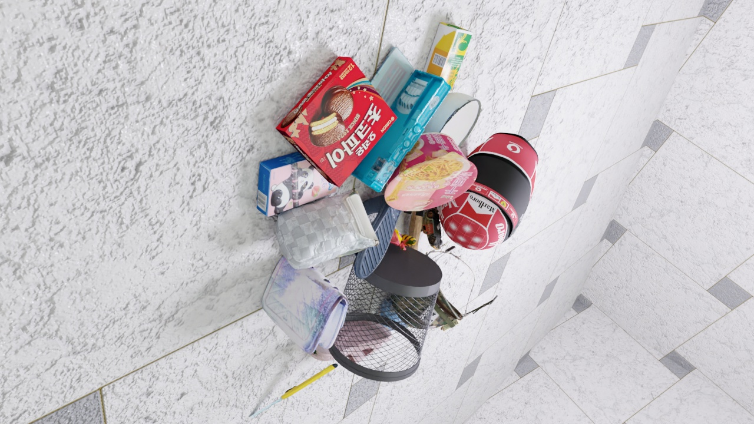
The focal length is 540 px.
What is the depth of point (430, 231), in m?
1.298
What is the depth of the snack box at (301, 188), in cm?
89.5
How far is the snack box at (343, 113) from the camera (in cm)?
85.3
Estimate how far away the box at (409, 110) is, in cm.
94.4
